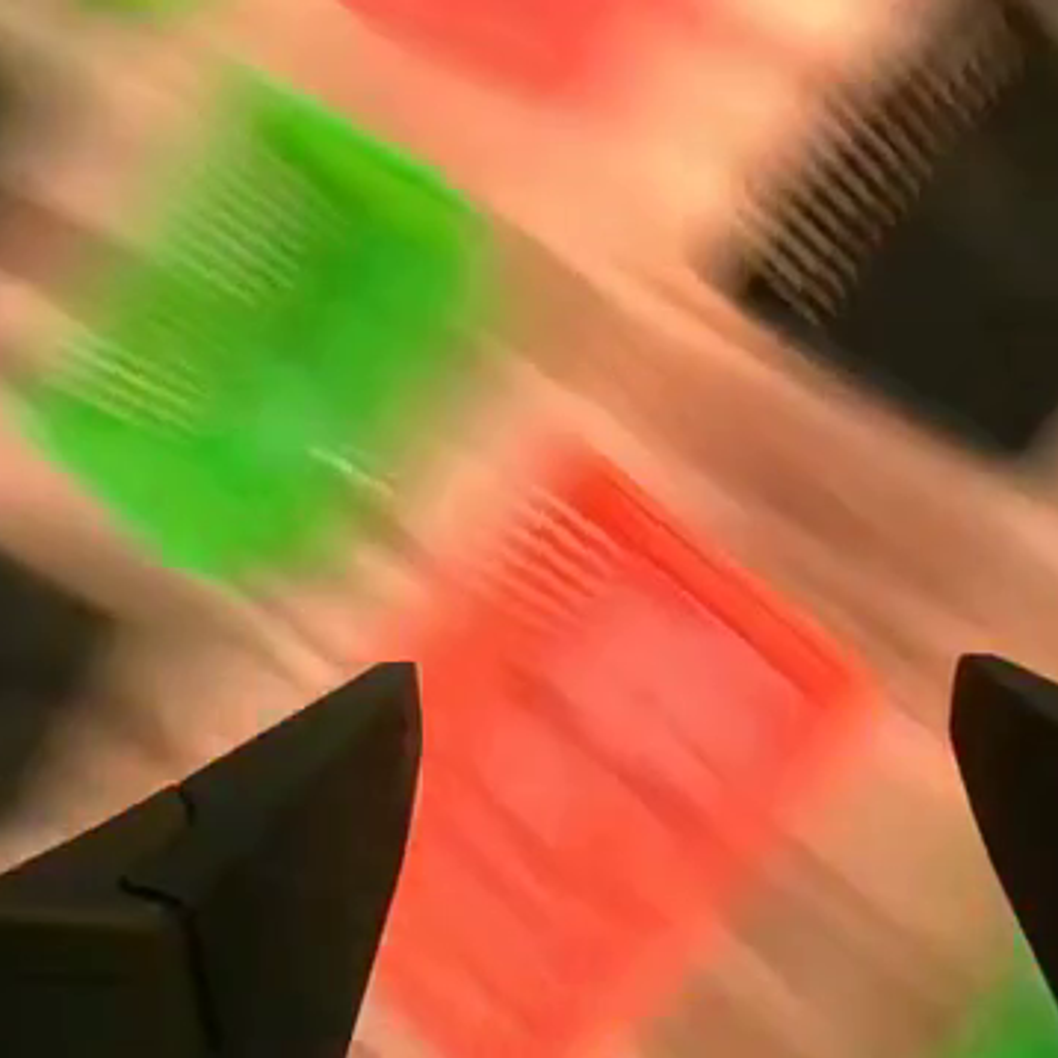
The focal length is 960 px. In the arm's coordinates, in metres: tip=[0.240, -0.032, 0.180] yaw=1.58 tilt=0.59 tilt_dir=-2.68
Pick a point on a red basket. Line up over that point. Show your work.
Red basket: pixel (619, 695)
Spot straight below the gripper: (820, 692)
Offset right in the image ≈ -0.066 m
Offset up in the image ≈ 0.000 m
Image right, in the arm's axes = (cos(yaw), sin(yaw)) = (cos(1.58), sin(1.58)) = (-0.009, 1.000)
Image up, in the arm's axes = (-sin(yaw), cos(yaw)) = (-1.000, -0.009)
Move = offset right * image right + offset up * image up = -0.066 * (-0.009, 1.000) + 0.000 * (-1.000, -0.009) = (0.001, -0.066) m
Target = tip + move = (0.240, -0.032) + (0.001, -0.066) = (0.241, -0.098) m
Length of the move = sqrt(0.001^2 + (-0.066)^2) = 0.066 m
Lined up before moving (within 0.02 m)? 0.066 >= 0.02, so no
